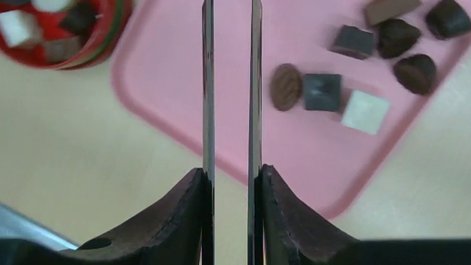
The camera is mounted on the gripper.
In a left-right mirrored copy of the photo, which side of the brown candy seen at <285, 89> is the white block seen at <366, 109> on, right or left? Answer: left
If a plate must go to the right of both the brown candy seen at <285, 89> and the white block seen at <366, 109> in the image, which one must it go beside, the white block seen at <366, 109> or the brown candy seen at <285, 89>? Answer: the white block
